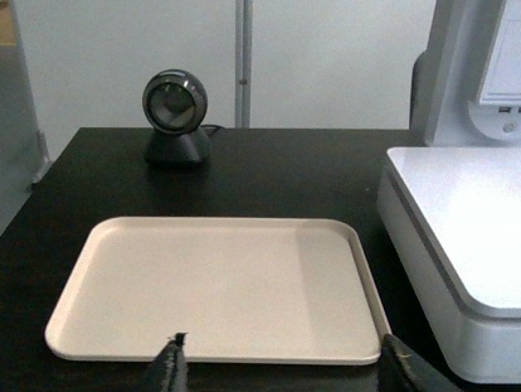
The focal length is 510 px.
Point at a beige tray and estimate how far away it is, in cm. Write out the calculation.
Position in the image: (268, 291)
Edge pixels: (64, 287), (376, 292)
Size in pixels = √((376 - 64)² + (292 - 287)²) = 312 px
Physical size ≈ 30.1 cm
Distance = focal length × physical size / size in pixels = 510 × 30.1 / 312 = 49.2 cm
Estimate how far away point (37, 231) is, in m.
0.594
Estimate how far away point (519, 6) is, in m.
0.541
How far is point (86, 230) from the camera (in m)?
0.598
